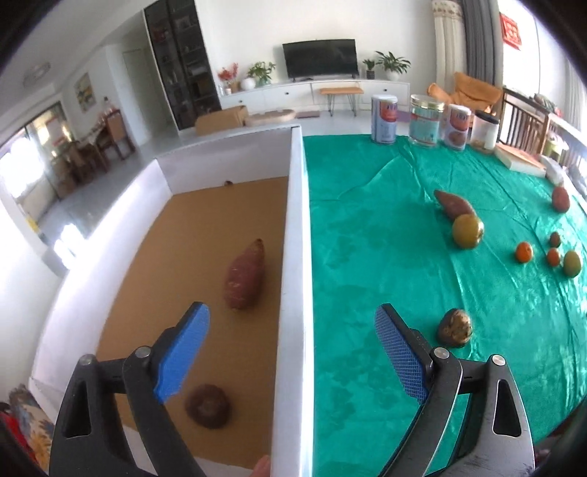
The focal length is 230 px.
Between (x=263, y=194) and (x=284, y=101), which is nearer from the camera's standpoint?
(x=263, y=194)

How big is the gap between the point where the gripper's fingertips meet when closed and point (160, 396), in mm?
91

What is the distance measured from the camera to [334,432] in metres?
0.13

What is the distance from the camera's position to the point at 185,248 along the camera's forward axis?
0.30 metres

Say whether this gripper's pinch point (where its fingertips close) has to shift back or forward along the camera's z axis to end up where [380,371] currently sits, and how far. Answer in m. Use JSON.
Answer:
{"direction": "forward", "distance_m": 0.034}

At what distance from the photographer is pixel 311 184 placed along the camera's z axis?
37.2 centimetres

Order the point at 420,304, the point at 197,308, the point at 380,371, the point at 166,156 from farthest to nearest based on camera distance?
the point at 166,156, the point at 420,304, the point at 380,371, the point at 197,308

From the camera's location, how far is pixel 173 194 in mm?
415

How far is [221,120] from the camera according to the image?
7.284 feet

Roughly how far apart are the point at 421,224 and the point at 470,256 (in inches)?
3.32

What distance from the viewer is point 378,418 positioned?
135 millimetres

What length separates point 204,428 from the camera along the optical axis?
13.8cm

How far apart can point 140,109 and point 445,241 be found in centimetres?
448.6

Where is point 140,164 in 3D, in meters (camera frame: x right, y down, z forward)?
(-1.914, -0.996, 2.301)

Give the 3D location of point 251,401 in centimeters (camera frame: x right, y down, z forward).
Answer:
(-3.4, 13.7, 15.9)

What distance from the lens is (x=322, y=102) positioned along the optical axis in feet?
7.34

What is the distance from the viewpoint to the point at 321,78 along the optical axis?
2160 mm

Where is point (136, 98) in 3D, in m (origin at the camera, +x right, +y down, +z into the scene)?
(-2.676, -2.496, 2.629)

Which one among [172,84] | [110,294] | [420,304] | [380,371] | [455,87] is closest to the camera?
[380,371]

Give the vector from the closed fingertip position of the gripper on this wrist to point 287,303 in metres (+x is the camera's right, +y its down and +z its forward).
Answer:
(-0.002, 0.003, 0.006)

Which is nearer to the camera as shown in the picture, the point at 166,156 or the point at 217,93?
the point at 166,156

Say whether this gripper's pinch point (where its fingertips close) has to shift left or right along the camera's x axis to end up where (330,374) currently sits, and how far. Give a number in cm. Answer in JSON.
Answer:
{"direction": "right", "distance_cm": 3.4}

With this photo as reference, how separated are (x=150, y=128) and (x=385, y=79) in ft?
12.54

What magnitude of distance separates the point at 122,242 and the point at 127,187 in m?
0.10

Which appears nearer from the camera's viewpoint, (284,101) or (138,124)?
(284,101)

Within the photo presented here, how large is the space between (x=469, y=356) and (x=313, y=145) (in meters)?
0.49

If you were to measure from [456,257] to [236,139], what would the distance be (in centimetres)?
36.6
